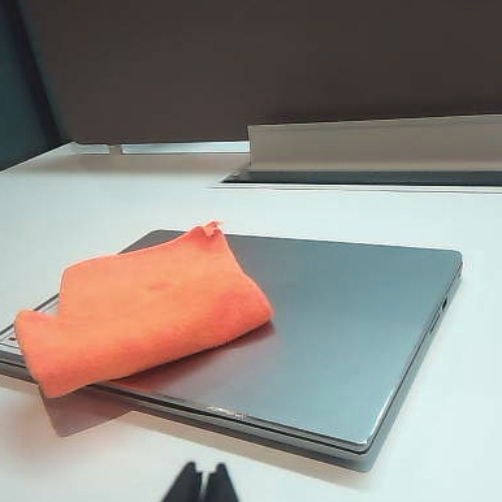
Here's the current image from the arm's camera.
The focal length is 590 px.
### Suppose the picture is reflected across a vertical line. Would the laptop near x=314, y=384 then sit to the right or left of the orange rag near x=138, y=311?
(A) right (B) left
(B)

### Which direction, as seen by the camera, would carry the orange rag near x=138, y=311 away from the laptop near x=314, y=384 rather than toward it: left or right?
(A) right (B) left
(B)

